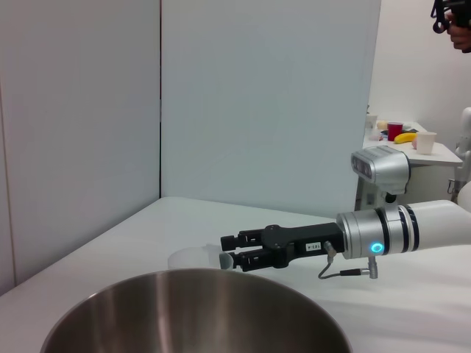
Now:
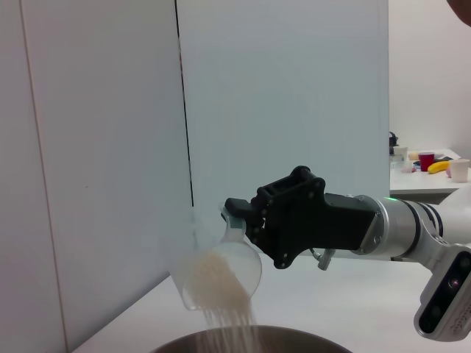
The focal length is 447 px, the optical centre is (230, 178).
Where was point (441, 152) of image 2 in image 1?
[408, 124]
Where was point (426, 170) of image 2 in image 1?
[393, 139]
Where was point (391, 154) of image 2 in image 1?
hidden
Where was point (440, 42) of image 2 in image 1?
[424, 12]
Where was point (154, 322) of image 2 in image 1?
[110, 261]
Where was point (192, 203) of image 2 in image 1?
[160, 145]
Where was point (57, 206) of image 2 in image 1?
[12, 128]
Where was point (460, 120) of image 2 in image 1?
[431, 94]
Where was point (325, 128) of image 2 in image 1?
[306, 80]
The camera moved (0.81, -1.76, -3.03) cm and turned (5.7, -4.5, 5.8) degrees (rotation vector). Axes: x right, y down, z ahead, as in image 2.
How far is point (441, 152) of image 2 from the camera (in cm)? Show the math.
Same point in image 1: (408, 124)
Lens distortion: small
With the camera's turn undone = (408, 124) rotated by (-5.7, 4.5, -5.8) degrees = (444, 148)
Parallax in y = 148 - 152 = -4 px, too small to triangulate
Depth ≈ 246.4 cm
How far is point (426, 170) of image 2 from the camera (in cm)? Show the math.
Same point in image 1: (393, 139)
Lens distortion: small
With the camera's turn undone = (393, 139) rotated by (-5.7, 4.5, -5.8) degrees = (430, 164)
Parallax in y = 164 - 170 = -6 px, too small to triangulate
Depth ≈ 203.4 cm
